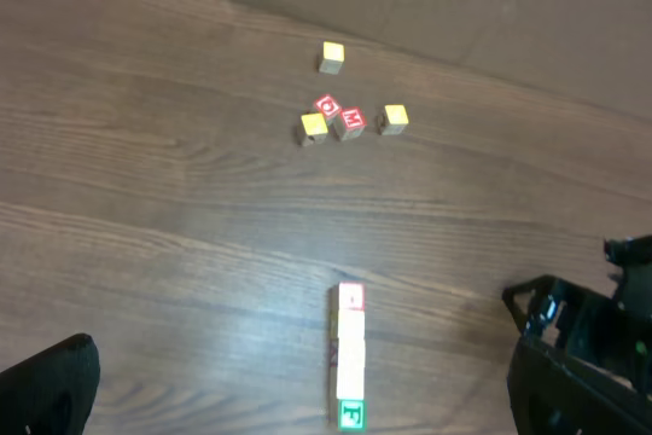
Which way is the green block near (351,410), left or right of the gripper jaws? right
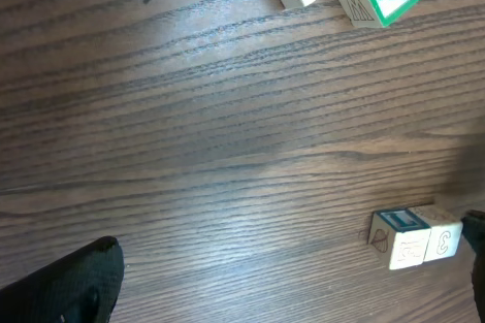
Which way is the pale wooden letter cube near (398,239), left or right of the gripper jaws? right
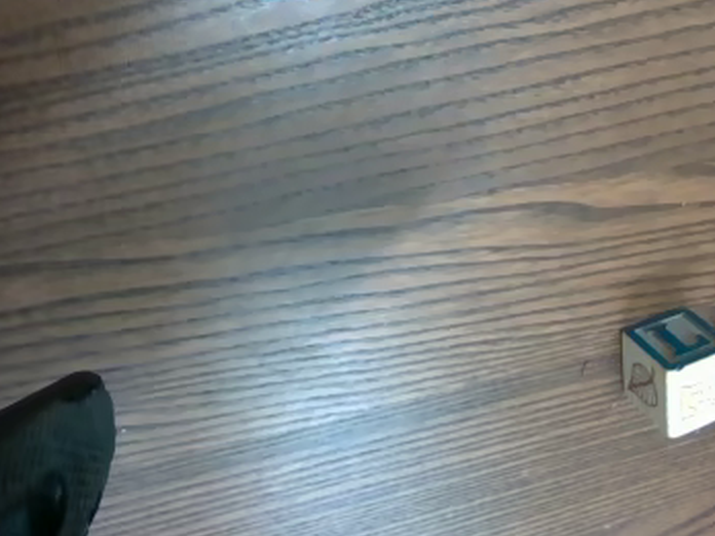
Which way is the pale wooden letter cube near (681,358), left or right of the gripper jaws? right
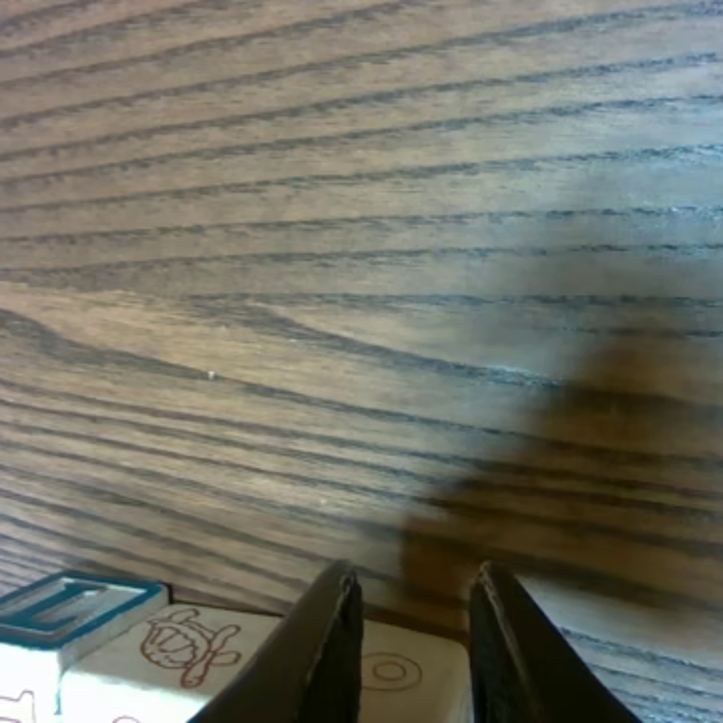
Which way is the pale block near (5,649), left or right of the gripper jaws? left
